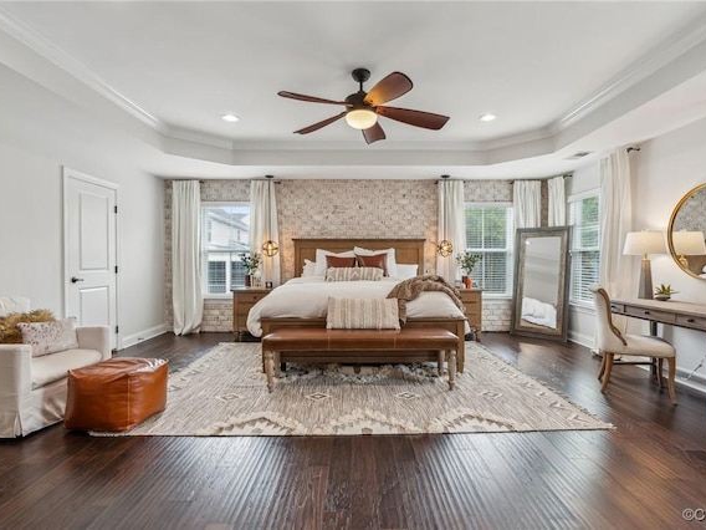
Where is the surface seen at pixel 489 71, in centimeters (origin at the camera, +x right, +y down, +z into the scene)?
(121, -171, 322)

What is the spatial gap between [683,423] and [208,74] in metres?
4.77

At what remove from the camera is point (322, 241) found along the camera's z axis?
6.14m

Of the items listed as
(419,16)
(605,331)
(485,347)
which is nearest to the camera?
(419,16)

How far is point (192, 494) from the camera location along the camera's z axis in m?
1.93

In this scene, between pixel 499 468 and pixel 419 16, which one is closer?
pixel 499 468

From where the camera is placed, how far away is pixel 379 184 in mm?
6251

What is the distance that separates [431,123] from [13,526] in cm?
369

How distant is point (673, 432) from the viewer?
2.52 m

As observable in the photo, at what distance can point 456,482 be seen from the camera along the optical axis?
1998 millimetres

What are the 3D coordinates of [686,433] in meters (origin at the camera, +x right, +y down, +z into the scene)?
(2.33, 1.18, 2.50)

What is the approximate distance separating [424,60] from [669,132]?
9.39ft

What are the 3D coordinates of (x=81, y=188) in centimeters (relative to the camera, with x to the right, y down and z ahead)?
(-325, -92, 449)

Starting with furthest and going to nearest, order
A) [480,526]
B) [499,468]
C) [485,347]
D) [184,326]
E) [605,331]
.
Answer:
[184,326]
[485,347]
[605,331]
[499,468]
[480,526]

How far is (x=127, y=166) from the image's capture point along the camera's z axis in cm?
532

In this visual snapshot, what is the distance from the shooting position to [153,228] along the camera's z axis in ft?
19.7

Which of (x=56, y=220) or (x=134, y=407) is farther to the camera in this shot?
(x=56, y=220)

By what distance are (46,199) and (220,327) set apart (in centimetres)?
310

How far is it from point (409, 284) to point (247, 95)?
2.62 metres

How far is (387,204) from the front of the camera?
20.5 ft

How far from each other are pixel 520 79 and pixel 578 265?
3374 millimetres

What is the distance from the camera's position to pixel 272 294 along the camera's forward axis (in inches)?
168

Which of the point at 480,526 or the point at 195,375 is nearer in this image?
the point at 480,526
